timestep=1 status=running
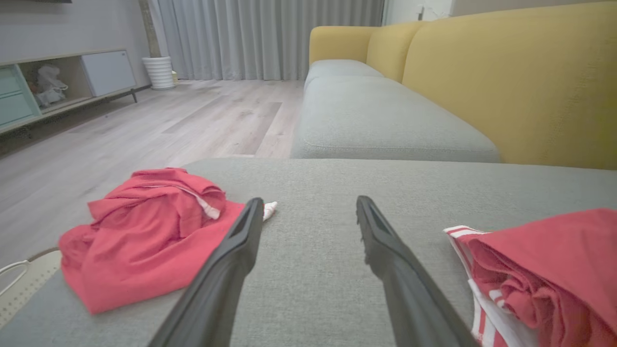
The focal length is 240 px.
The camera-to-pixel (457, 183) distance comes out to 1.2 feet.
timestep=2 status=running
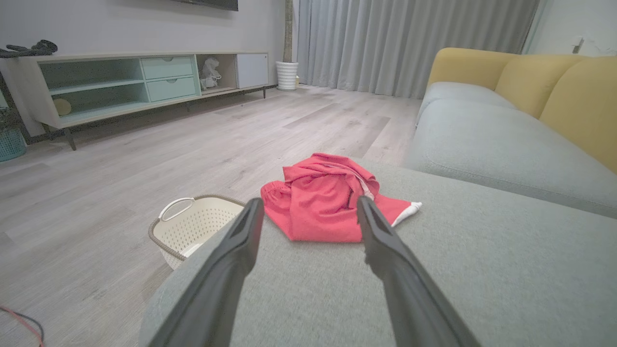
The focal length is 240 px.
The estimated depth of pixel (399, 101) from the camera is 10.7 feet.
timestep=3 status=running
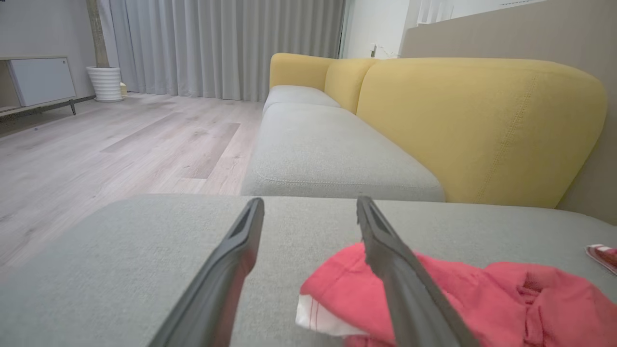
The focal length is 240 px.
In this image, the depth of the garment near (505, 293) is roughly 0.7 feet.
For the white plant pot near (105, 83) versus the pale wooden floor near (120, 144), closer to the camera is the pale wooden floor.
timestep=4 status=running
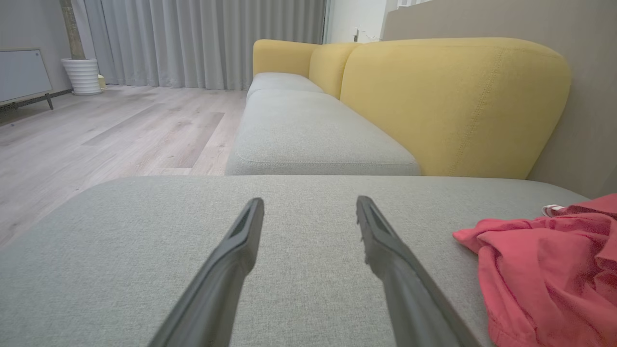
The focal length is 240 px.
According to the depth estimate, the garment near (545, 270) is 0.6 feet from the camera.
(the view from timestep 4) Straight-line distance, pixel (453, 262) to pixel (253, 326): 0.8 feet.
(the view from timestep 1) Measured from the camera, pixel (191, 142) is 4.9 feet away.
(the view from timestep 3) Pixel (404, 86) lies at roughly 3.3 feet from the camera.
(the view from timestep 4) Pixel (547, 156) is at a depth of 2.2 feet.
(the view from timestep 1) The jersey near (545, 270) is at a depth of 0.5 feet.
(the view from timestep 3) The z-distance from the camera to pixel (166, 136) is 5.8 feet.
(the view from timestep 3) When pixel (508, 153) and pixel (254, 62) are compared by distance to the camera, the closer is pixel (508, 153).
